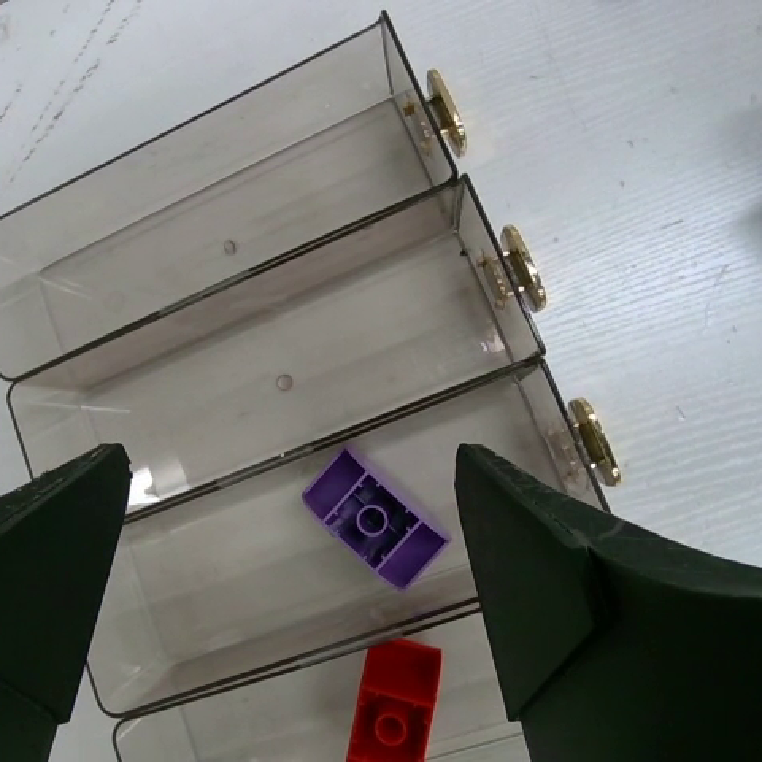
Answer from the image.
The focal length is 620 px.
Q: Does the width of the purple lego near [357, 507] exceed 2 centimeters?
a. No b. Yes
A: b
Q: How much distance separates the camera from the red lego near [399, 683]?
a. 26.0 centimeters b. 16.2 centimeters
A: a
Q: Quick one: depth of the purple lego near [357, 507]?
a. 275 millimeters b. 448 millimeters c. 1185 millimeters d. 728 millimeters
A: a
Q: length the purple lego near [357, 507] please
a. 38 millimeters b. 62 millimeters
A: b
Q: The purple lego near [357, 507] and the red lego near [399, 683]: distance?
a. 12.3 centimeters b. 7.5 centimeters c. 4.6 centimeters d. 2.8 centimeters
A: b
